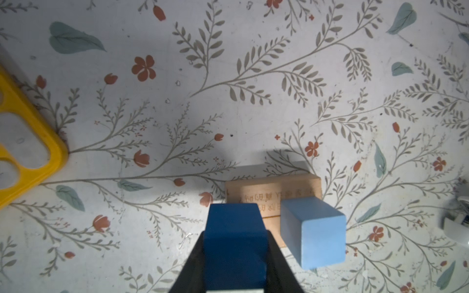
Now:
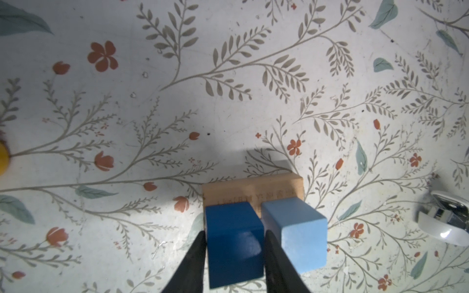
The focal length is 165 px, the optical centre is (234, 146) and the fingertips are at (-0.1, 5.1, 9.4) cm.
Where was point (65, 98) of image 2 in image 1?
[112, 104]
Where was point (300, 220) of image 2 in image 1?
[319, 216]
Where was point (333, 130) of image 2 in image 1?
[350, 133]
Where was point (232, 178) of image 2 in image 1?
[253, 176]
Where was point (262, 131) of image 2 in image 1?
[281, 133]
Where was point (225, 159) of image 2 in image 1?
[246, 159]
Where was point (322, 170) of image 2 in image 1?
[340, 171]
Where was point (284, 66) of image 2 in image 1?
[302, 73]
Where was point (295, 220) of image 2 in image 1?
[314, 216]
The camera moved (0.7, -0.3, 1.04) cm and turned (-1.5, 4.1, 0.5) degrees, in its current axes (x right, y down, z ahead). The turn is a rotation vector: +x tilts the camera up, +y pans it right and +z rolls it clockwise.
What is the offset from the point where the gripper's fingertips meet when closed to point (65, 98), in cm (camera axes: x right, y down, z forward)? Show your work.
Same point in image 1: (112, 104)
Lens distortion: small
Without the rotation = (112, 104) rotated by (1.5, -4.1, -0.5) degrees = (91, 98)
Shift in x = 91 − 65 = 26 px
Pixels from centre = 91 − 234 = -143 px
Depth = (focal length × move right − pixels from centre × move ahead) ÷ shift = (165 × 0.7 − (-143) × 1.04) ÷ 26 = (115.5 − (-148.72)) ÷ 26 = 264.22 ÷ 26 = 10.2 cm
Right of the camera ≈ -10.5 cm
Down from the camera ≈ -2.8 cm
From the fingertips = (right, down, depth) − fingertips = (-10.5, -2.8, 10.2) − (-0.1, 5.1, 9.4) = (-10.4, -7.9, 0.8) cm
Would closing now pinch that exact spot? no
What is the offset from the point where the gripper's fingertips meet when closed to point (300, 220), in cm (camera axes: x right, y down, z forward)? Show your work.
Same point in image 1: (319, 216)
Lens distortion: small
Without the rotation = (319, 216) rotated by (1.5, -4.1, -0.5) degrees = (304, 208)
Shift in y = 208 − 220 = -12 px
Pixels from centre = 208 − 146 = 62 px
Depth = (focal length × move down − pixels from centre × move ahead) ÷ shift = (165 × (-0.3) − 62 × 1.04) ÷ (-12) = (-49.5 − 64.48) ÷ (-12) = -113.98 ÷ (-12) = 9.5 cm
Right of the camera ≈ 3.8 cm
Down from the camera ≈ 4.0 cm
From the fingertips = (right, down, depth) − fingertips = (3.8, 4.0, 9.5) − (-0.1, 5.1, 9.4) = (3.9, -1.1, 0.1) cm
Would closing now pinch that exact spot? maybe
